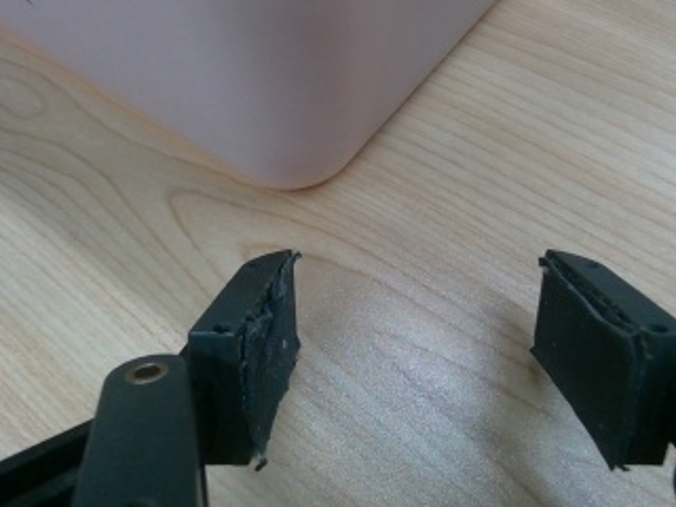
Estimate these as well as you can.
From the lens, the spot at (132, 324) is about 4.6 in away.
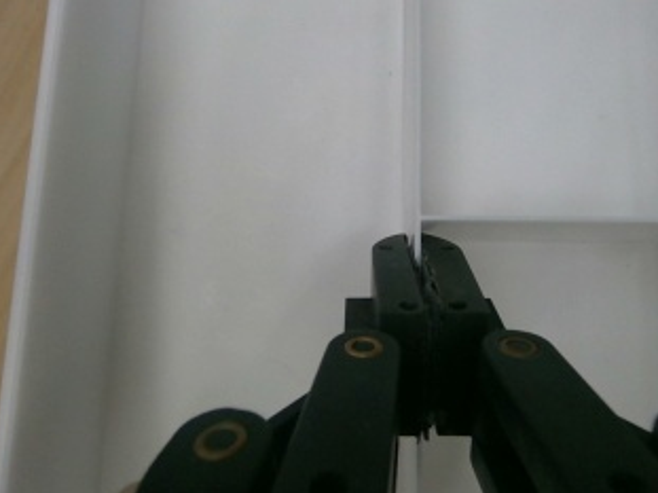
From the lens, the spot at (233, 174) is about 8.0 in away.
